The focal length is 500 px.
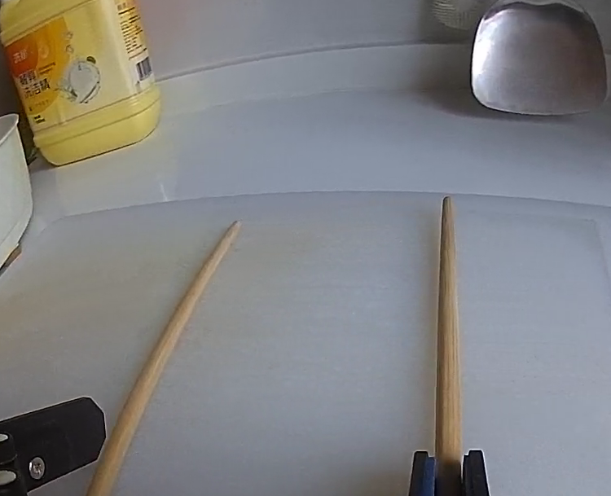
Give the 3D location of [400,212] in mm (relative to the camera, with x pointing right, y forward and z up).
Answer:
(42, 224, 16)

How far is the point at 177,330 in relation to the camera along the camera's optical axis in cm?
18.9

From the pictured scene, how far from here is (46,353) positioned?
0.201 m

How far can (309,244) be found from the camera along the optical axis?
0.709ft

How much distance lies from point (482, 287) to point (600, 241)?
0.061 m

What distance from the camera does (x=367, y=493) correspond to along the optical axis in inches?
4.66

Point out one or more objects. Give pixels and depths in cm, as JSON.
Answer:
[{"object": "polished metal spatula", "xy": [538, 66], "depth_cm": 30.1}]

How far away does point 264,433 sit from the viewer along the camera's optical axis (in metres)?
0.141

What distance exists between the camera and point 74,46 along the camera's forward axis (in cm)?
37.9

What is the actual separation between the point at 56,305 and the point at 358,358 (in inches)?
6.32

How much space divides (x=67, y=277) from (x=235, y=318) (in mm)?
120

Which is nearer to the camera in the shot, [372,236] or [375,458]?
[375,458]

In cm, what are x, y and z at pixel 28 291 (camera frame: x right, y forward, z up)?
(-15.7, 25.0, -1.5)

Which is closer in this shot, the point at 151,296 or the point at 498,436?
the point at 498,436

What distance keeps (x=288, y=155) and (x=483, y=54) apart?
14.7 centimetres

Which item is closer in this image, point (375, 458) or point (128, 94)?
point (375, 458)

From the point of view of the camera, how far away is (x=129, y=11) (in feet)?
1.266

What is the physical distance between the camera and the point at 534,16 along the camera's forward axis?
292 millimetres
